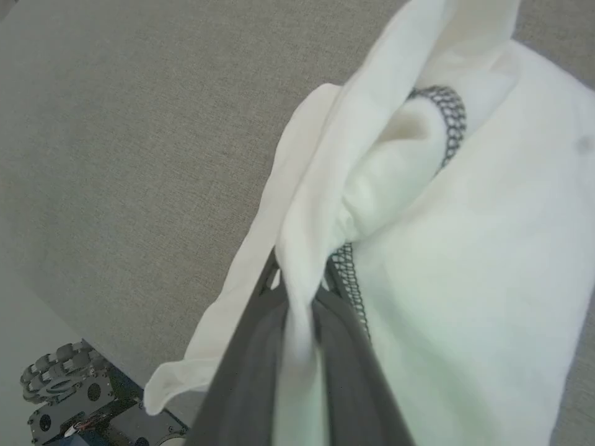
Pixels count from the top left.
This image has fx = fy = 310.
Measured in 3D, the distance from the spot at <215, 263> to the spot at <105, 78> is 21.8 cm.
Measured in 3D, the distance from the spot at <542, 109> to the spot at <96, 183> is 30.6 cm.
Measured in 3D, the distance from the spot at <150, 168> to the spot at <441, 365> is 22.9 cm.
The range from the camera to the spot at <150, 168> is 23.0 cm.
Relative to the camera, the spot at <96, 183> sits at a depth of 24.3 cm.
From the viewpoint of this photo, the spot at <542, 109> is 15.8 cm away.
